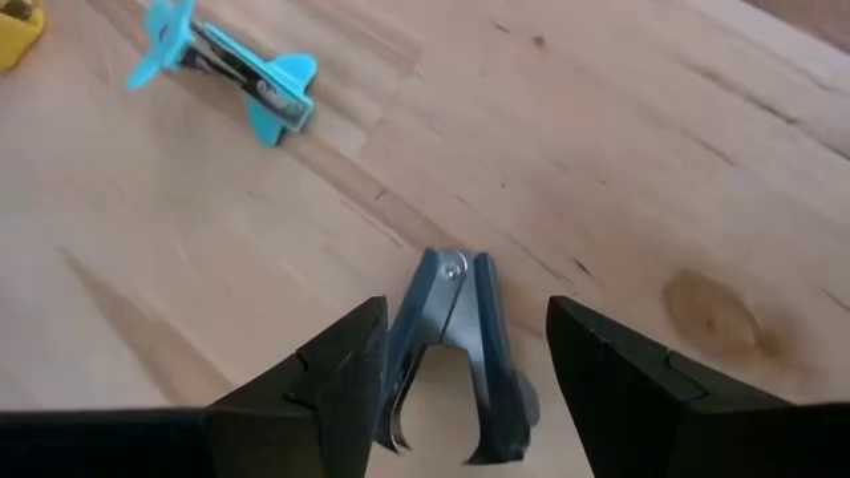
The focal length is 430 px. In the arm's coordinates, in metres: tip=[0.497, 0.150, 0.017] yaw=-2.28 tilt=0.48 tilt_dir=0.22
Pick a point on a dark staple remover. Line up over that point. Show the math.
Dark staple remover: pixel (449, 312)
Where the gripper would land: (487, 303)
Offset right in the picture ≈ -0.011 m
Offset up in the picture ≈ -0.004 m
Picture right, in the arm's axes = (cos(yaw), sin(yaw)) = (cos(-2.28), sin(-2.28)) = (-0.651, -0.759)
Picture up, in the arm's axes = (-sin(yaw), cos(yaw)) = (0.759, -0.651)
Move = offset right · picture right + offset up · picture up = -0.011 · (-0.651, -0.759) + (-0.004) · (0.759, -0.651) = (0.004, 0.011) m
Goal = tip + move = (0.497, 0.150) + (0.004, 0.011) = (0.501, 0.161) m
Length of the move = √(0.004² + 0.011²) = 0.012 m
Lined up before moving (within 0.02 m)? 0.012 < 0.02, so yes
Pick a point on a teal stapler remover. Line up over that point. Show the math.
Teal stapler remover: pixel (190, 44)
Where the gripper would land: (487, 303)
Offset right in the picture ≈ -0.068 m
Offset up in the picture ≈ 0.067 m
Picture right, in the arm's axes = (cos(yaw), sin(yaw)) = (cos(-2.28), sin(-2.28)) = (-0.651, -0.759)
Picture up, in the arm's axes = (-sin(yaw), cos(yaw)) = (0.759, -0.651)
Move = offset right · picture right + offset up · picture up = -0.068 · (-0.651, -0.759) + 0.067 · (0.759, -0.651) = (0.095, 0.008) m
Goal = tip + move = (0.497, 0.150) + (0.095, 0.008) = (0.592, 0.158) m
Length of the move = √(0.095² + 0.008²) = 0.095 m
Lined up before moving (within 0.02 m)? 0.095 ≥ 0.02, so no
